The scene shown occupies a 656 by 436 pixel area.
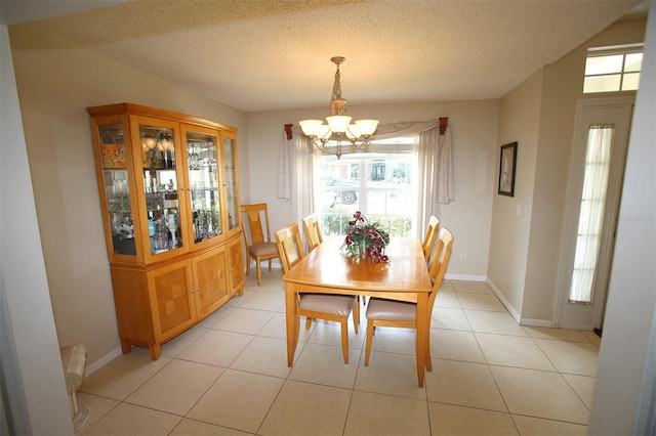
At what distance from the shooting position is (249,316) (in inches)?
116

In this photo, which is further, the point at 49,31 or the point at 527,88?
the point at 527,88

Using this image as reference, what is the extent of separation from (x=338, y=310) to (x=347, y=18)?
193 cm

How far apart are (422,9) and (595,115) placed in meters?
1.91

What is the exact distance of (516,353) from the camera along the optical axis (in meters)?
2.31

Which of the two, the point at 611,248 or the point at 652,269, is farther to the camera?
the point at 611,248

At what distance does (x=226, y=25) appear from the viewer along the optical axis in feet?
5.58

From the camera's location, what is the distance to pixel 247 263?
4168 millimetres

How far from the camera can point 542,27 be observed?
5.77ft

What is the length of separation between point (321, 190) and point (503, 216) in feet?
7.78

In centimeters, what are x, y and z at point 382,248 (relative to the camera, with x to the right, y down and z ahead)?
(46, 25, 236)

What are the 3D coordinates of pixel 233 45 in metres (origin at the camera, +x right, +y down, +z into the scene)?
(-0.66, -1.20, 1.96)

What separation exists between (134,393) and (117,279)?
840mm

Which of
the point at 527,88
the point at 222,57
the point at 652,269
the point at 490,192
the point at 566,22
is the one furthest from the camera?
the point at 490,192

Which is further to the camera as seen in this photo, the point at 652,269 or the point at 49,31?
the point at 49,31

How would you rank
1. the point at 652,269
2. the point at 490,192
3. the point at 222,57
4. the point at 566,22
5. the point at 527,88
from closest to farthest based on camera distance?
the point at 652,269 → the point at 566,22 → the point at 222,57 → the point at 527,88 → the point at 490,192

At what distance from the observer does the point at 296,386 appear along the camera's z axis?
6.52ft

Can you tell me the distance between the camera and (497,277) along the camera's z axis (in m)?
3.39

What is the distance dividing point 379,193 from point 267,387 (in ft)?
9.22

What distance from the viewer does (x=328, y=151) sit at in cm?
394

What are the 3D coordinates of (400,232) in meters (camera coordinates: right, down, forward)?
(1.04, 0.21, 4.07)

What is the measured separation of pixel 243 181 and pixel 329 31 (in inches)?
107

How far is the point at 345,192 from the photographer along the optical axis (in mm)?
4137
